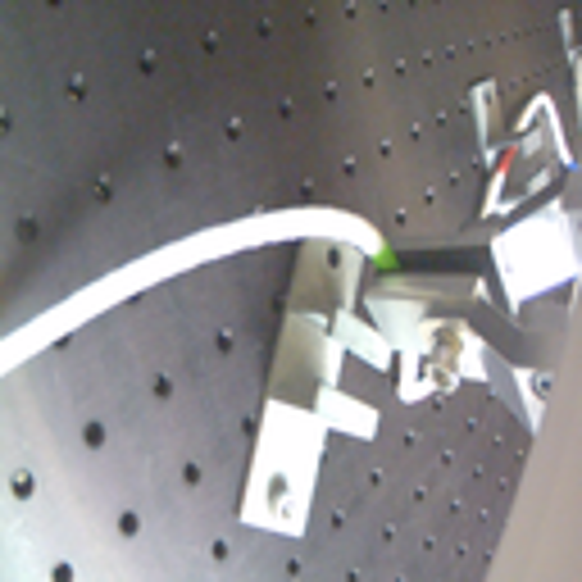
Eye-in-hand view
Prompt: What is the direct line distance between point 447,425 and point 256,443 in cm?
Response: I'd say 11.9 cm.

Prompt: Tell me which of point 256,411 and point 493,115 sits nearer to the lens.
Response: Point 256,411 is closer.

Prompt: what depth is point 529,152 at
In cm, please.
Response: 24.8 cm or so.

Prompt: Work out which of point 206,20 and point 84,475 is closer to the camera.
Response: Point 84,475, it seems.

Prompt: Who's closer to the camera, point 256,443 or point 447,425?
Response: Point 256,443 is nearer.

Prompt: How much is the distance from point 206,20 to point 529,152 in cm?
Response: The distance is about 19.2 cm.

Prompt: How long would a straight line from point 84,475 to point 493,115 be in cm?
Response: Estimated: 26.1 cm.

